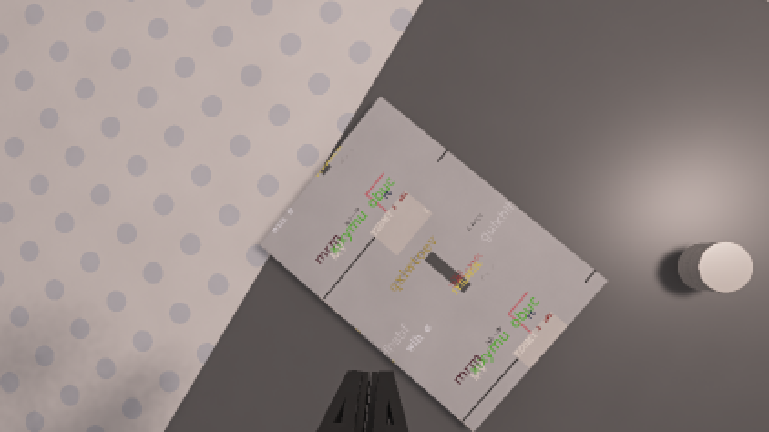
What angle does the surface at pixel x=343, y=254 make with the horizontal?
0°
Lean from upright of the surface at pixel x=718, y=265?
90°
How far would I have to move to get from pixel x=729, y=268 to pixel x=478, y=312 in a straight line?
7 in
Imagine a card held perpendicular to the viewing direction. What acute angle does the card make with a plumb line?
81°
